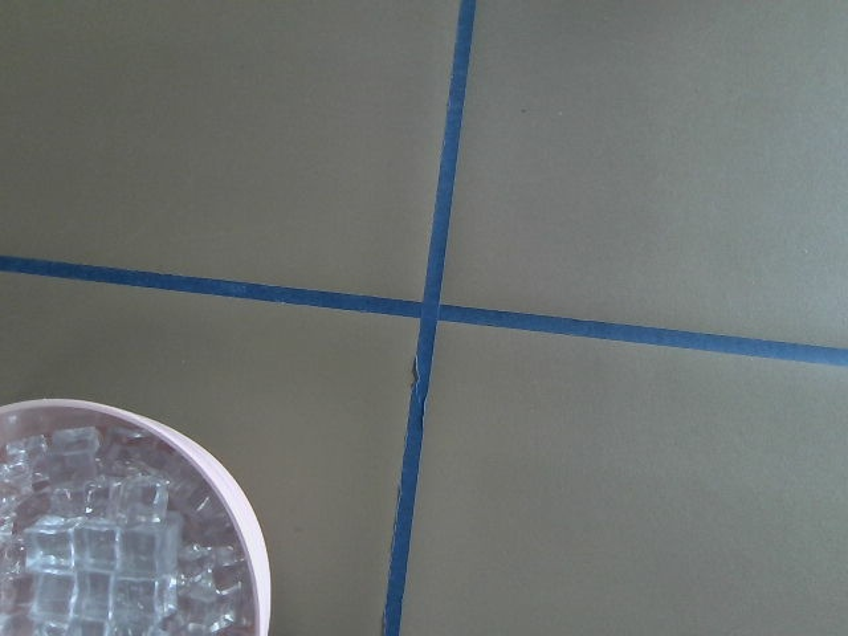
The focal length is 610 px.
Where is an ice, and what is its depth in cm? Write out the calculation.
Pixel: (48, 539)
Edge pixels: (51, 516), (51, 567)
Size in pixels = 567 - 516 = 51 px
Actual size ≈ 2.6 cm
Distance from the camera = focal length * actual size / size in pixels = 610 * 2.6 / 51 = 31.1 cm
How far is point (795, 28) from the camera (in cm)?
38.3
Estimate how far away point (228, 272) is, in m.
0.388
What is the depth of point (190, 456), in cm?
28.0
